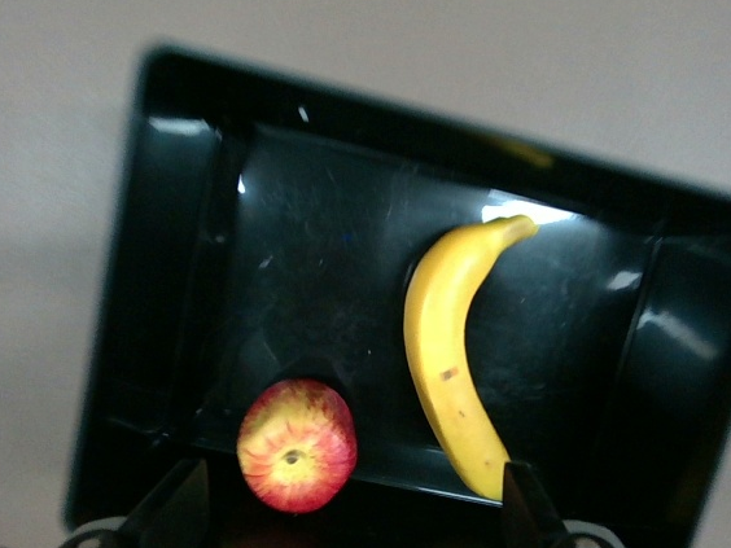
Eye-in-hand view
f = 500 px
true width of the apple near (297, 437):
6.6 cm.
